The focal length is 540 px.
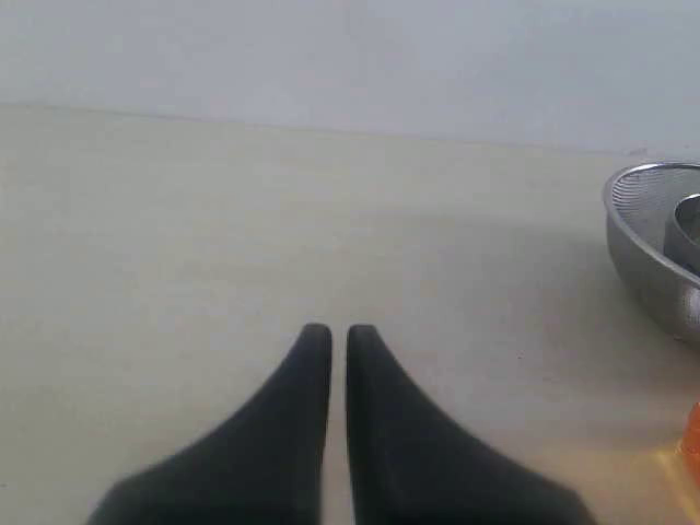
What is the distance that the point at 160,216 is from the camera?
476 mm

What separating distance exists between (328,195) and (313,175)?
4.4cm

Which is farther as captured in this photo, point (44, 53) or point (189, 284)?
point (44, 53)

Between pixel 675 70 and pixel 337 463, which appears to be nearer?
pixel 337 463

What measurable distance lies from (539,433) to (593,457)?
0.096 feet

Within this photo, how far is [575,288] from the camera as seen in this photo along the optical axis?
0.430 m

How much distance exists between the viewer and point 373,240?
0.468 m

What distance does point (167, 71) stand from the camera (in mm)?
627

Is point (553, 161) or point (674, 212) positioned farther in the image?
point (553, 161)

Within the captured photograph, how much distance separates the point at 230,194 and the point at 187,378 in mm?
229

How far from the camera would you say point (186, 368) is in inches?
13.20

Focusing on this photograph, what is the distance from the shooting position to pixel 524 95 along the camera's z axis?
2.101 ft

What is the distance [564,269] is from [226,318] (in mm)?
277

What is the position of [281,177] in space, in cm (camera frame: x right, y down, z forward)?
(-6.8, -6.2, 55.3)

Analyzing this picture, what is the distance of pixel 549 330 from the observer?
0.386 m

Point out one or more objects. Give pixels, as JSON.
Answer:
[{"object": "mesh bowl", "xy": [655, 245]}, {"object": "orange soap bottle", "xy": [691, 438]}]

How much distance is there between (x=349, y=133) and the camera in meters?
0.660

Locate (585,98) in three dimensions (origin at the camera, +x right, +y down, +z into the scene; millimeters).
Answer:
(281, -164, 642)
